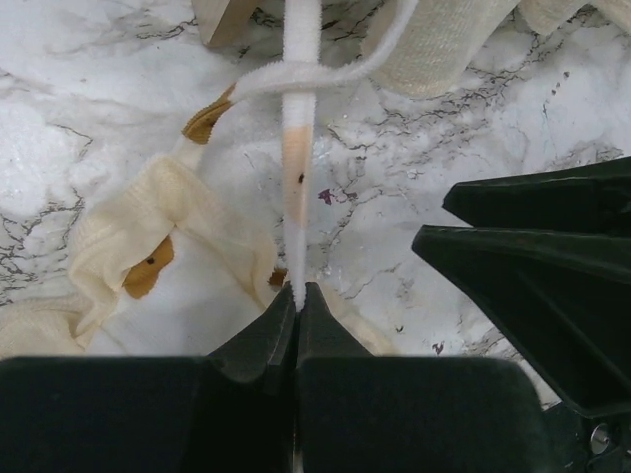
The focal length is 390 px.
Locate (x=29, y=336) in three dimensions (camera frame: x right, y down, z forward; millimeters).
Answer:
(-111, 39, 151)

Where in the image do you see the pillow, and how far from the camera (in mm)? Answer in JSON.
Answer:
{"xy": [122, 240], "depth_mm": 149}

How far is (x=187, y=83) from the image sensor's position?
0.187 metres

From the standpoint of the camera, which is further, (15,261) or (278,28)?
(278,28)

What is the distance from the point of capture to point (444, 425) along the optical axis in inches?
1.17

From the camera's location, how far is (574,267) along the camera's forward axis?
0.106m

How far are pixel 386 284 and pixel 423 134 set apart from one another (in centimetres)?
9.8

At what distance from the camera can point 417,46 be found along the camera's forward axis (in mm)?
149

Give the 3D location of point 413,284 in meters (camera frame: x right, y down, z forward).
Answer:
(0.064, 0.031, 0.255)

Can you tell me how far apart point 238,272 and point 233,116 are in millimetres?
82

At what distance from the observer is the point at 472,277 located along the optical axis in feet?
0.448

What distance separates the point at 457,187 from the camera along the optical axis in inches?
6.30

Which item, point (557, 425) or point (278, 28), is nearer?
point (278, 28)

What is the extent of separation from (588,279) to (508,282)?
0.023m

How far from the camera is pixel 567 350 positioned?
129mm

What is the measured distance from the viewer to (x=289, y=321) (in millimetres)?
103

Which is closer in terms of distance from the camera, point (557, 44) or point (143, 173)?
point (143, 173)

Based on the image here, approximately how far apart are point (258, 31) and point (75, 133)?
10.0 cm
